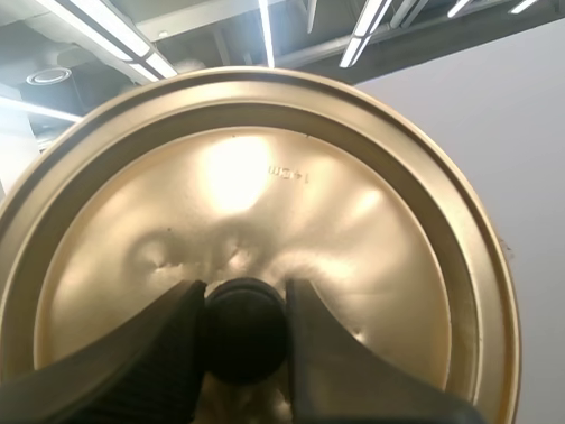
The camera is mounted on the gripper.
camera-to-pixel column 302, row 15 distance ... 4809 millimeters.
distance pixel column 187, row 33 to pixel column 480, row 48 ... 4639 millimeters.
closer to viewer pixel column 480, row 48 vs pixel column 561, row 10 ... Pixel column 480, row 48.
pixel column 187, row 33 farther than pixel column 561, row 298 by ... 4080 millimeters.
Distance (pixel column 561, row 10, pixel column 302, row 15) ... 3083 millimeters.
pixel column 518, row 82 distance from lens ... 515 millimeters.
